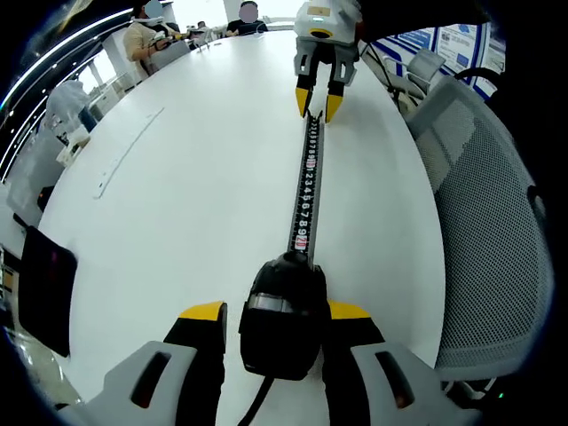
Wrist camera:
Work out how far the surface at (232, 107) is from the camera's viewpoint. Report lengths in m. Its depth is about 0.324 m.
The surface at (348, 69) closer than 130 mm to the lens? No
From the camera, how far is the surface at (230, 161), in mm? The surface at (230, 161) sits about 253 mm away.
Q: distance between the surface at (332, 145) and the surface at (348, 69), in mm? Somewhere around 122 mm.
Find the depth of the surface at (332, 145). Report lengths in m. It's about 0.257 m away.
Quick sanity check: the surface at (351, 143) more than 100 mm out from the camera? Yes
